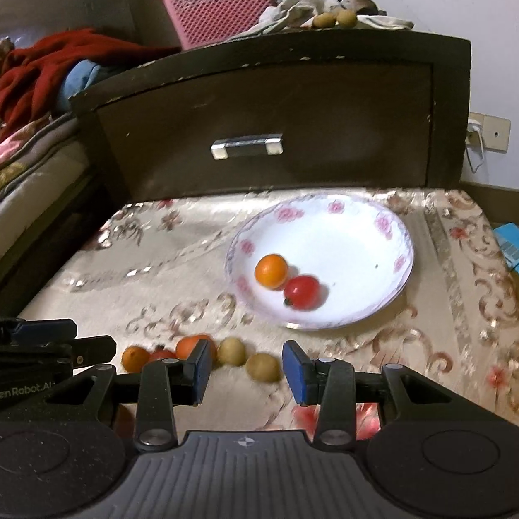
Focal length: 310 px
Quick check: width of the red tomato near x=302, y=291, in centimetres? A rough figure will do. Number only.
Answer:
3
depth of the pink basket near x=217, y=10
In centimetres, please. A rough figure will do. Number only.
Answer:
38
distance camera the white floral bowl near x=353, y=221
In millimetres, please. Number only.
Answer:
312
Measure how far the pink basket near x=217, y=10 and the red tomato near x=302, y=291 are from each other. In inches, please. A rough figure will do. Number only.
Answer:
20
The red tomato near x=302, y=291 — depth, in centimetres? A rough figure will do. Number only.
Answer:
25
